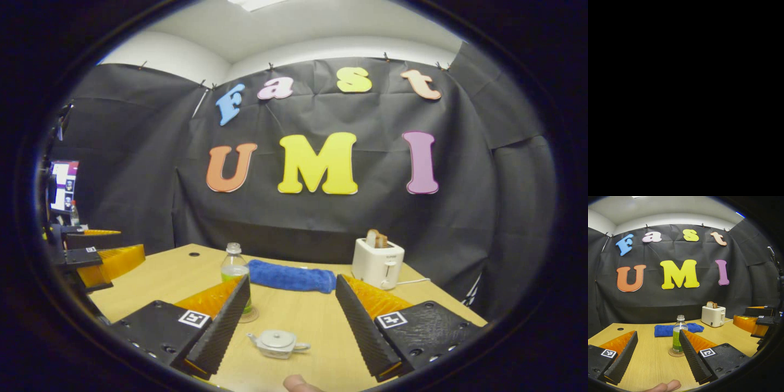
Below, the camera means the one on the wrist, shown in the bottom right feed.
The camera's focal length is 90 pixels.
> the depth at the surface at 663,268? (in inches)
It's roughly 26.3 in from the lens.
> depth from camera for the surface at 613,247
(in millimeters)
547 mm, roughly.
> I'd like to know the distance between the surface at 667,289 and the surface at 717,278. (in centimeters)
approx 49.3 cm
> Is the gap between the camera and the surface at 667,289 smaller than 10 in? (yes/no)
No.
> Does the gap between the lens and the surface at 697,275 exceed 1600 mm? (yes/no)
No.
